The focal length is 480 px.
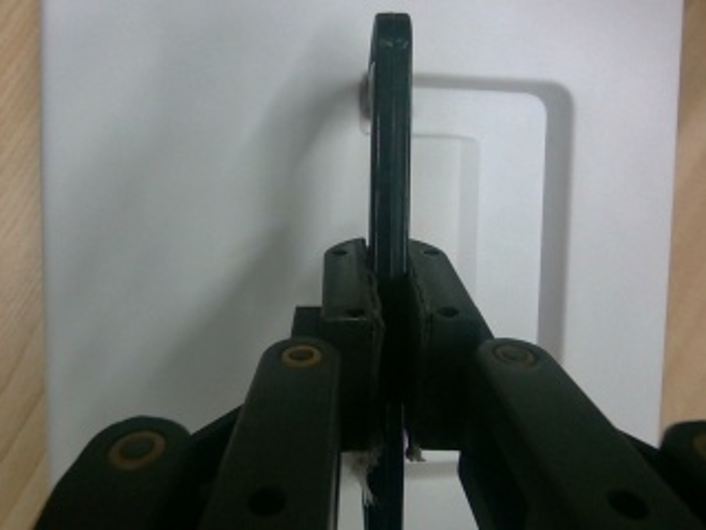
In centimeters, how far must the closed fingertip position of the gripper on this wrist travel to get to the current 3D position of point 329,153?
7.3

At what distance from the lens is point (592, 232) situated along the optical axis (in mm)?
181

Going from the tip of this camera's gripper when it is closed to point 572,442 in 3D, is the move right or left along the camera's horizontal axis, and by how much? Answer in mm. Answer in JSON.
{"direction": "right", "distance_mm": 21}

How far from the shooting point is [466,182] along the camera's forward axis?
0.175 metres

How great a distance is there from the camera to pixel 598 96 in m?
0.179

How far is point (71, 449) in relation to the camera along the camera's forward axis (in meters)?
0.160

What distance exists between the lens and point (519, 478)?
58 millimetres

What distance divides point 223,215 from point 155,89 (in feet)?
0.157

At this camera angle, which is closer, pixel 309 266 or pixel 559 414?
pixel 559 414

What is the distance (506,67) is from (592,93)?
34 mm

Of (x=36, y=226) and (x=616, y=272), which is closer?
(x=36, y=226)

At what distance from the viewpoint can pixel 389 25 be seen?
3.66 inches

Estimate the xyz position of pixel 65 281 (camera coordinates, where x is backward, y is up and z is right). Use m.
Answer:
(-0.158, -0.006, -0.098)

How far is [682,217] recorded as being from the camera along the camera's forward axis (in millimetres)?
185

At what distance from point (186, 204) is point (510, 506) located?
137mm

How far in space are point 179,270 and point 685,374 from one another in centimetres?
19.4

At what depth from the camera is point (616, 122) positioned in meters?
0.180

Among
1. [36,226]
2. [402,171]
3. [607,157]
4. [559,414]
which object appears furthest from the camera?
[607,157]

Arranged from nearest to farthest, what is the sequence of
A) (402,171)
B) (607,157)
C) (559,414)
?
(559,414), (402,171), (607,157)

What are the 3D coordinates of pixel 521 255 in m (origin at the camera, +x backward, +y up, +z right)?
(-0.178, 0.004, 0.062)

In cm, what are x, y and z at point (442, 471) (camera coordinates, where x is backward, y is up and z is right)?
(-17.3, -7.4, 3.2)

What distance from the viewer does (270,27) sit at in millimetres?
163

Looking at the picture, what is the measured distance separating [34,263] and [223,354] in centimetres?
7.1

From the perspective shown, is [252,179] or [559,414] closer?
[559,414]

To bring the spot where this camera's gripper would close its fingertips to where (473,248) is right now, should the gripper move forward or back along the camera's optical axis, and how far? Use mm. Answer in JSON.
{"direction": "forward", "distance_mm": 62}

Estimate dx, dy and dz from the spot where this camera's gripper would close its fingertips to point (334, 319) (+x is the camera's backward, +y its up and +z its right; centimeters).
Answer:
(3.5, -0.1, -0.8)

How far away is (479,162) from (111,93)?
130mm
